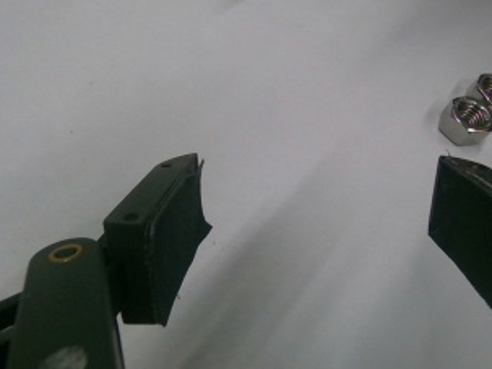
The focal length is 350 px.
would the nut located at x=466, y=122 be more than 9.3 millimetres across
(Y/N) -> Y
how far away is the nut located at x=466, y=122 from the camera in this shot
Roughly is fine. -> 0.16 metres, roughly.
